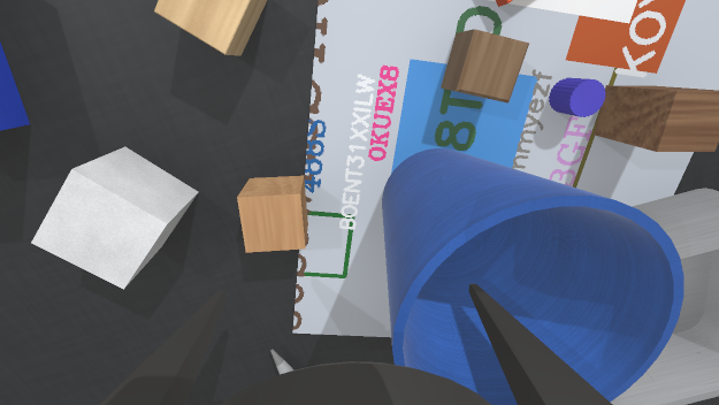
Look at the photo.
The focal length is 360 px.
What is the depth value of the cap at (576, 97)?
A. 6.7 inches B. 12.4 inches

A

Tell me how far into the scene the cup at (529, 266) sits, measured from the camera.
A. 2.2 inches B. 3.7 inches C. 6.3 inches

C

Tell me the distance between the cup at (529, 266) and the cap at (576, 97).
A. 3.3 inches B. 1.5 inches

A

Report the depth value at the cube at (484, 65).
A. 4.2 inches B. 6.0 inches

B

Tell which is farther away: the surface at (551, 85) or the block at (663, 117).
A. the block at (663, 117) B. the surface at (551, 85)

B

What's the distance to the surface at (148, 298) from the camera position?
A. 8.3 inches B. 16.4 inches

A

